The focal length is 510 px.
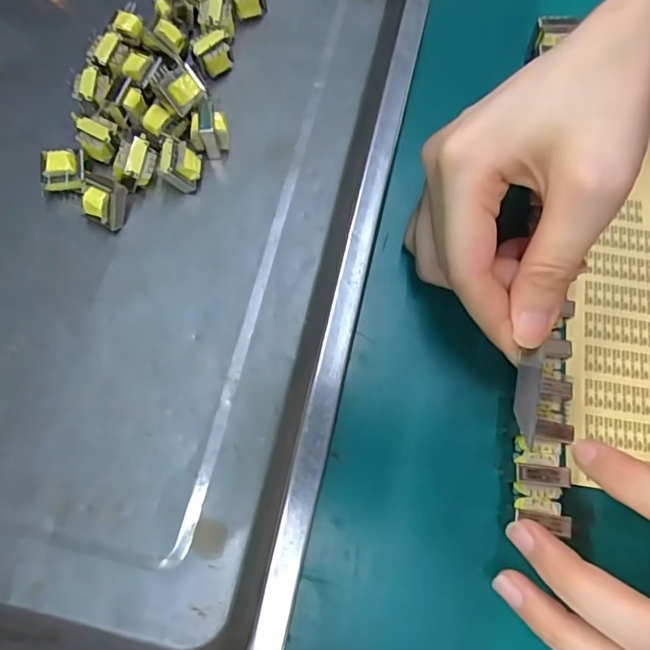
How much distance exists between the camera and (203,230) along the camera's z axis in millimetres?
241

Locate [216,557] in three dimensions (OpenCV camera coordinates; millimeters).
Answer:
(-41, 88, 195)

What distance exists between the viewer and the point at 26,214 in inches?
9.50

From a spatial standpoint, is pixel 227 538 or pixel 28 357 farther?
pixel 28 357

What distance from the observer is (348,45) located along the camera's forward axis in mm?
272

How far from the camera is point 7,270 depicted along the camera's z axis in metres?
0.233

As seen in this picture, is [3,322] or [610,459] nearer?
[610,459]

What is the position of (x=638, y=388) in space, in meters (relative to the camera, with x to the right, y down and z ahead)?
(0.135, 0.027, 0.222)

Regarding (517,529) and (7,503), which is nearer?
(517,529)

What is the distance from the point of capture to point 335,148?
0.826ft

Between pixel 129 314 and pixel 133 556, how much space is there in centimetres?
9.9

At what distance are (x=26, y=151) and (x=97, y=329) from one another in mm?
102

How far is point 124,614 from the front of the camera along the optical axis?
188 mm

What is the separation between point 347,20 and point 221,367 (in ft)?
0.654

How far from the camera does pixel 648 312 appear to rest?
233 millimetres

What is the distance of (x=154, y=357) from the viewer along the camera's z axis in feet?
0.722

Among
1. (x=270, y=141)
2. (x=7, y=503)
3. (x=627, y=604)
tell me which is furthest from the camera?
(x=270, y=141)

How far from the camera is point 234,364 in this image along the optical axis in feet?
0.720

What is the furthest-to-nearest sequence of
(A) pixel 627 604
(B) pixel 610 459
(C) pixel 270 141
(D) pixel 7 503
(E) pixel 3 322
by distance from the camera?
(C) pixel 270 141, (E) pixel 3 322, (D) pixel 7 503, (B) pixel 610 459, (A) pixel 627 604

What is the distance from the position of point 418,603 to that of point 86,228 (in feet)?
0.703

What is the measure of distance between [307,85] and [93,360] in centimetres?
17.2

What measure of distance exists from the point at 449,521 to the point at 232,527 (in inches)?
3.44

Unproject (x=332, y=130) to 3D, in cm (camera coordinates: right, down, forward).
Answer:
(0.4, -9.7, 25.5)
